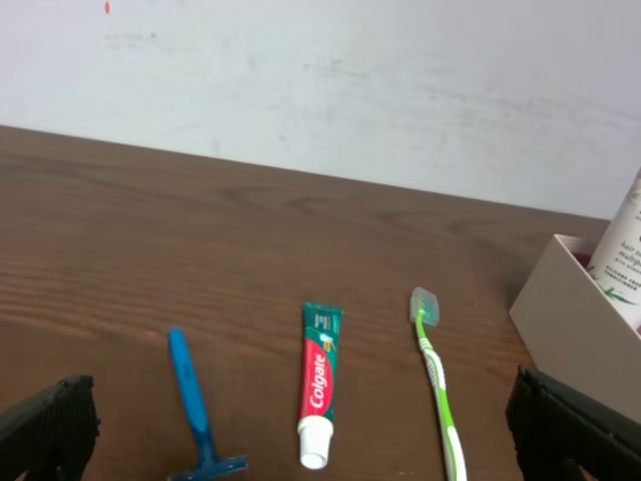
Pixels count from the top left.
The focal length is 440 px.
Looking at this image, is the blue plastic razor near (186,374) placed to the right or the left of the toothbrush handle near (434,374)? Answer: left
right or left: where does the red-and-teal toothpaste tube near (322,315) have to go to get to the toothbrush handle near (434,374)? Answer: right
